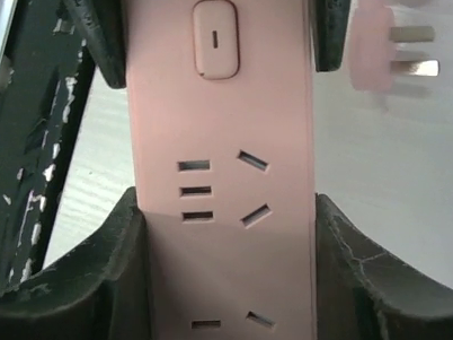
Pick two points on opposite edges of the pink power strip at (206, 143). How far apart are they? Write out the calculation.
Physical size ≈ 4.2 cm
Edge pixels: (133, 147), (311, 139)
Size in pixels = √((311 − 133)² + (147 − 139)²) = 178 px
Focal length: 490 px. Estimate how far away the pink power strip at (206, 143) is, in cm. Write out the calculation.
Distance from the camera = focal length × physical size / size in pixels = 490 × 4.2 / 178 = 11.6 cm
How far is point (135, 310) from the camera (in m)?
0.094
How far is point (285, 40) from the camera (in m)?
0.110
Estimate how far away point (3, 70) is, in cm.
26.8
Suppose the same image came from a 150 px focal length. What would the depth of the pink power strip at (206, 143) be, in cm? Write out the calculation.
Distance from the camera = focal length × physical size / size in pixels = 150 × 4.2 / 178 = 3.5 cm
